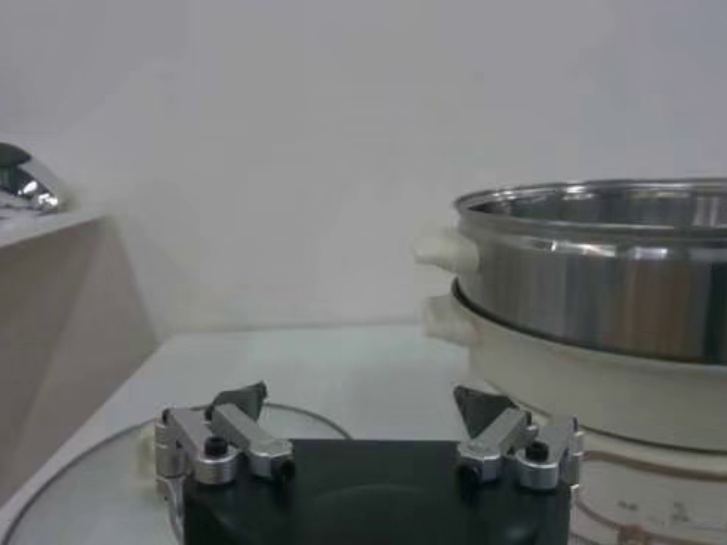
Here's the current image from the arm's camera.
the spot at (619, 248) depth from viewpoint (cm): 26.4
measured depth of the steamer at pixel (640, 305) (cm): 26.4
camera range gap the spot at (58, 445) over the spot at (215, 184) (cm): 12.0
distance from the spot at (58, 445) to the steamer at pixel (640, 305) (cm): 92.7
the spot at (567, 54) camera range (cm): 65.7
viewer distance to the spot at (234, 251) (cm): 72.9
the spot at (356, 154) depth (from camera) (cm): 69.3
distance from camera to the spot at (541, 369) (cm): 31.6
